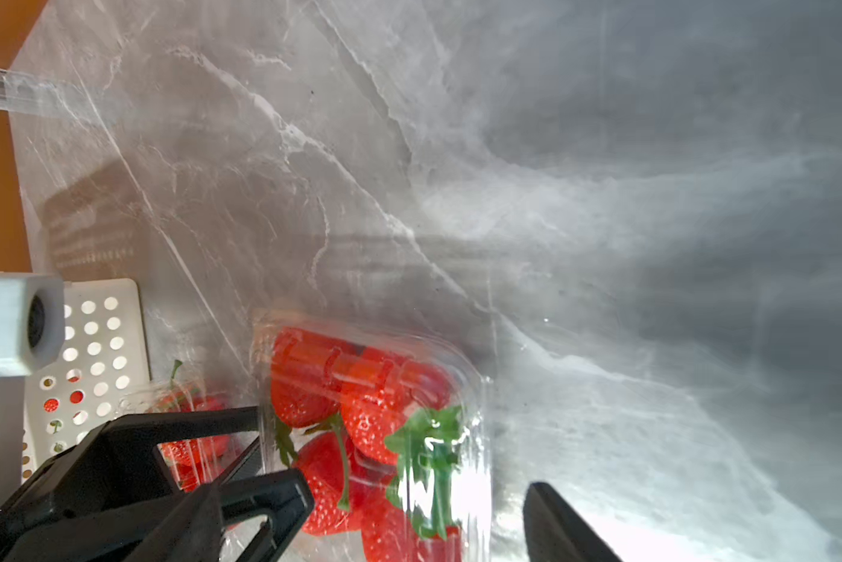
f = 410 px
Ignoring left-right and up-down, how far ahead of the fingers along the approach axis is the strawberry-filled clamshell at (x=370, y=399)? Roughly is fine.
Around 2in.
